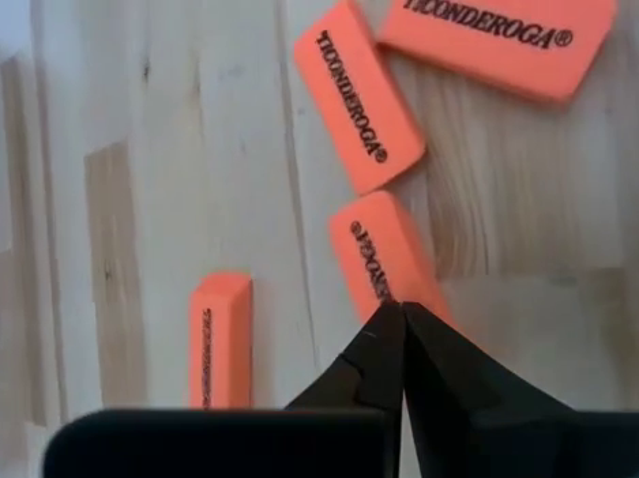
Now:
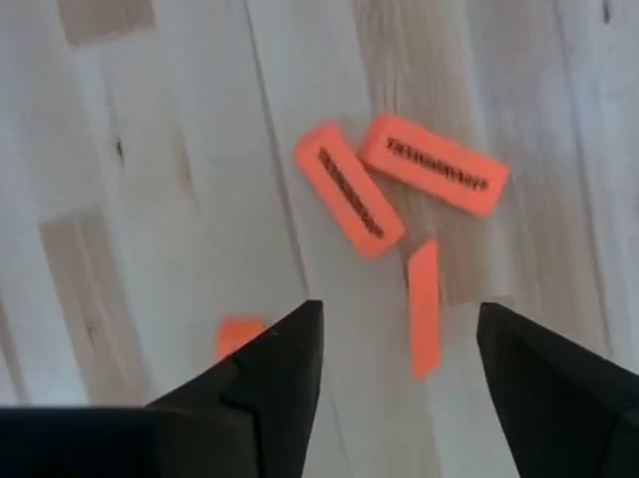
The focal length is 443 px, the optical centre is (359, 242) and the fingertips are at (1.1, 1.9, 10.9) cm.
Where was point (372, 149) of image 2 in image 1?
[385, 14]
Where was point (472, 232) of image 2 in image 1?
[548, 136]
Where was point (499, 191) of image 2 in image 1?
[596, 45]
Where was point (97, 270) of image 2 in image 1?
[118, 208]
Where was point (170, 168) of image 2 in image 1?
[184, 87]
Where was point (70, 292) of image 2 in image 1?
[97, 231]
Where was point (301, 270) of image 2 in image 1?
[298, 208]
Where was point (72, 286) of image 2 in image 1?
[100, 225]
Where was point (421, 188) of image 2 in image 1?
[453, 62]
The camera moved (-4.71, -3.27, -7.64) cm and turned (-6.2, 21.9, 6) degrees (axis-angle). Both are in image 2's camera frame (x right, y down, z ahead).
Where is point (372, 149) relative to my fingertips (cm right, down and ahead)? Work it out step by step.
In image 1: (385, 14)
Lens distortion: small
Corrected for the turn = (385, 14) rotated by (6.2, -21.9, -6) degrees = (175, -61)
Parallax in y = -61 − 149 = -210 px
Pixels from centre = -61 − 242 = -303 px
Depth = (focal length × move down − pixels from centre × move ahead) ÷ parallax = (443 × (-3.27) − (-303) × (-7.64)) ÷ (-210) = (-1448.61 − 2314.92) ÷ (-210) = -3763.53 ÷ (-210) = 17.9 cm
Right of the camera = (x − centre x) × depth ÷ focal length = (372 − 359) × 17.9 ÷ 443 = 0.5 cm
Down from the camera = (y − centre y) × depth ÷ focal length = (149 − 242) × 17.9 ÷ 443 = -3.8 cm
From the fingertips = (right, down, depth) − fingertips = (0.5, -3.8, 17.9) − (1.1, 1.9, 10.9) = (-0.6, -5.7, 7.0) cm
Between the fingers? no
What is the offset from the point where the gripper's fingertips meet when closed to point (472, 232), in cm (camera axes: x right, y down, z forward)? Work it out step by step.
In image 1: (548, 136)
Lens distortion: small
Corrected for the turn = (548, 136) rotated by (6.2, -21.9, -6) degrees = (358, 84)
Parallax in y = 84 − 232 = -148 px
Pixels from centre = 84 − 242 = -158 px
Depth = (focal length × move down − pixels from centre × move ahead) ÷ parallax = (443 × (-3.27) − (-158) × (-7.64)) ÷ (-148) = (-1448.61 − 1207.12) ÷ (-148) = -2655.73 ÷ (-148) = 17.9 cm
Right of the camera = (x − centre x) × depth ÷ focal length = (472 − 359) × 17.9 ÷ 443 = 4.6 cm
Down from the camera = (y − centre y) × depth ÷ focal length = (232 − 242) × 17.9 ÷ 443 = -0.4 cm
From the fingertips = (right, down, depth) − fingertips = (4.6, -0.4, 17.9) − (1.1, 1.9, 10.9) = (3.5, -2.3, 7.0) cm
Between the fingers? no
